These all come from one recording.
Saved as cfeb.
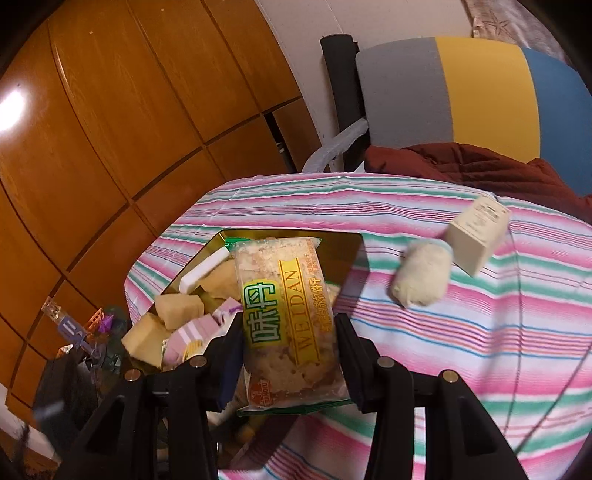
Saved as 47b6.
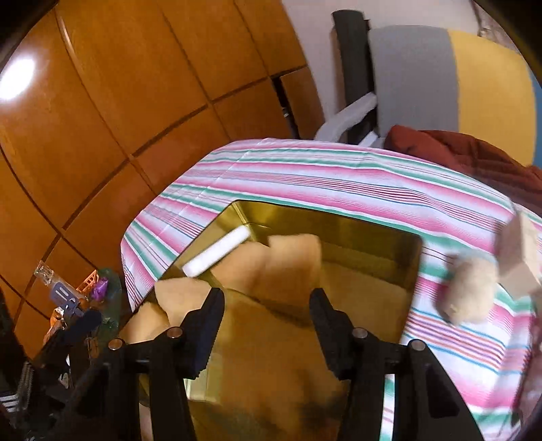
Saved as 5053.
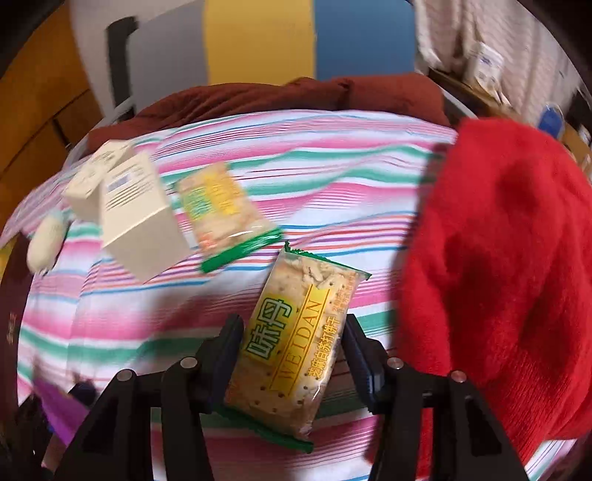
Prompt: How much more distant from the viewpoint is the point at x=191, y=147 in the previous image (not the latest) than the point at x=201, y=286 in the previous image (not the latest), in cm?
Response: ~48.8 cm

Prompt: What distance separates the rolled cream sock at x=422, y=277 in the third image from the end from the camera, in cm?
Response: ~18.5 cm

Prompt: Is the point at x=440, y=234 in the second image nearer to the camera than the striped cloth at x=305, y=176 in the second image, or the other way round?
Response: the point at x=440, y=234 in the second image

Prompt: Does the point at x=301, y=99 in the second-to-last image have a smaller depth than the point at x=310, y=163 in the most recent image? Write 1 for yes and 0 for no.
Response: 0

